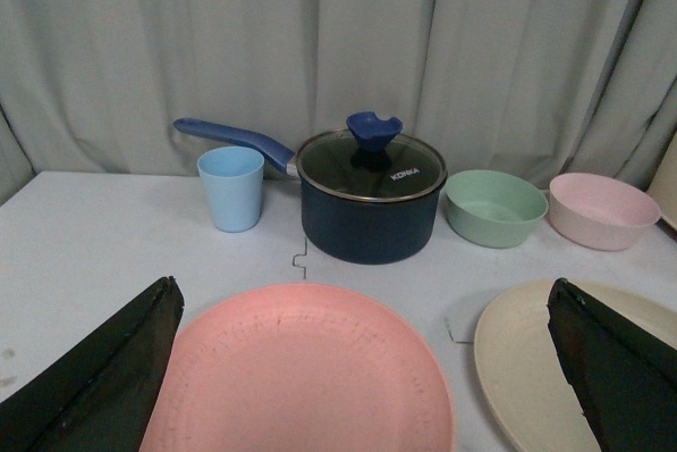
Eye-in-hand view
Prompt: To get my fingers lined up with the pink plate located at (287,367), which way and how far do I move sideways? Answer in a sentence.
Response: The lateral move that lines the hand up with the pink plate located at (287,367) is 1.2 in to the left.

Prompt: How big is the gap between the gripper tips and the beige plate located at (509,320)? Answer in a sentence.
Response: Distance from the claw tips to the beige plate located at (509,320) is estimated at 14.7 in.

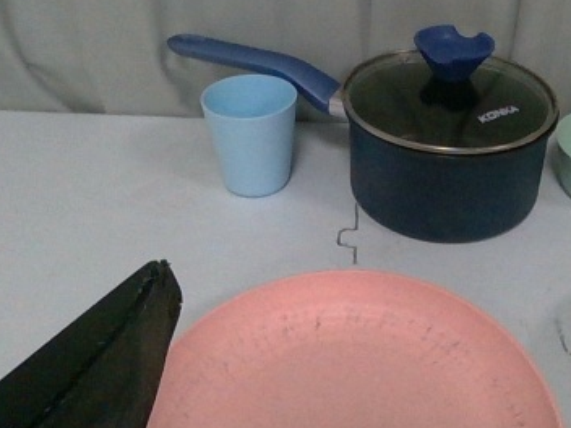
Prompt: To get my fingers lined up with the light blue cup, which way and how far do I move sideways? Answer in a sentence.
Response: The lateral move that lines the hand up with the light blue cup is 4.2 in to the left.

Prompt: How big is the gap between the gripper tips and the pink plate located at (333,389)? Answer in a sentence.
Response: Distance from the claw tips to the pink plate located at (333,389) is estimated at 12.2 in.

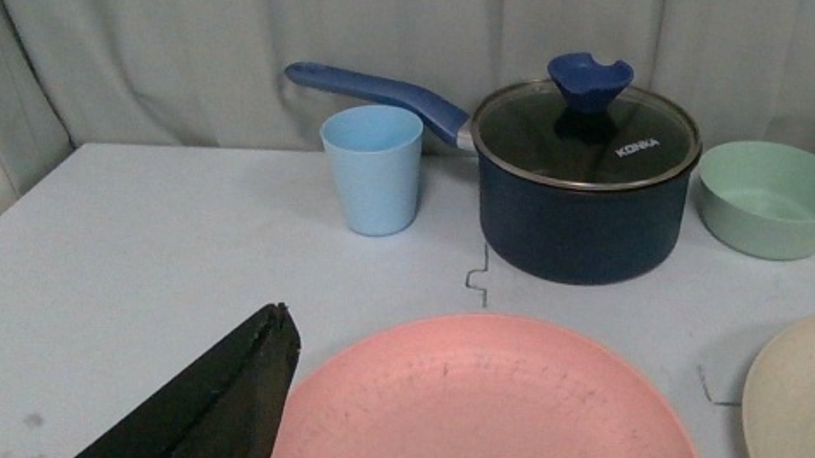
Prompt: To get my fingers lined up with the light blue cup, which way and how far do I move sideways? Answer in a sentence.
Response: The lateral move that lines the hand up with the light blue cup is 3.9 in to the left.

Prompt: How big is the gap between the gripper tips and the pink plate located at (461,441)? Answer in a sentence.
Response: Distance from the claw tips to the pink plate located at (461,441) is estimated at 12.2 in.

